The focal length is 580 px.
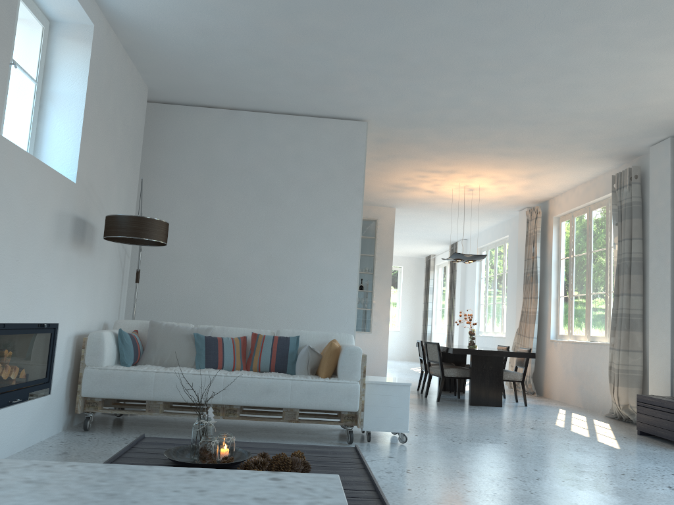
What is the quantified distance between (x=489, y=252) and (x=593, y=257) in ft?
14.9

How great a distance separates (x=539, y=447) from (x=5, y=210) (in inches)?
172

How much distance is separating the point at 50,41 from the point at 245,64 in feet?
5.36

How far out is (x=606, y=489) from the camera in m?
3.67

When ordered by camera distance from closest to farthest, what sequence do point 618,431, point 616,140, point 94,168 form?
point 94,168
point 618,431
point 616,140

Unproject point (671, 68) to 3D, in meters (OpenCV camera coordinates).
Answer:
(2.80, -1.60, 4.89)

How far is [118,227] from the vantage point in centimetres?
430

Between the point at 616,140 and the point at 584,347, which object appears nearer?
the point at 616,140

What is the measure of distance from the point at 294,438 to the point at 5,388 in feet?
6.99

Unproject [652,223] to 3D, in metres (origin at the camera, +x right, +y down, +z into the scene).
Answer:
(3.59, -0.42, 6.64)

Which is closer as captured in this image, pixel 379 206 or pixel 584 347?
pixel 584 347

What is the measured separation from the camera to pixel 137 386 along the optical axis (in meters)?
4.40

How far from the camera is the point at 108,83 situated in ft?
15.9

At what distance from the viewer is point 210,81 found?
18.9ft

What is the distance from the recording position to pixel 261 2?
428cm

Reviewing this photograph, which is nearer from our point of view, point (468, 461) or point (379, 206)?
point (468, 461)

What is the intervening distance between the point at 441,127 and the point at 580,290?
3720mm

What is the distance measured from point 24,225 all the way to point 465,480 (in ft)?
10.3

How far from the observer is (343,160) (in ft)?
21.2

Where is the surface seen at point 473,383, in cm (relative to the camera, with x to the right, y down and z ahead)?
(179, 162, 763)

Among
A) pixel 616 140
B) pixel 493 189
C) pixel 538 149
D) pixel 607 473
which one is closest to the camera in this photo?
pixel 607 473

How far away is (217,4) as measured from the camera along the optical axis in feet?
14.2

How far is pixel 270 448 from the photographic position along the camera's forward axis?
10.8 ft
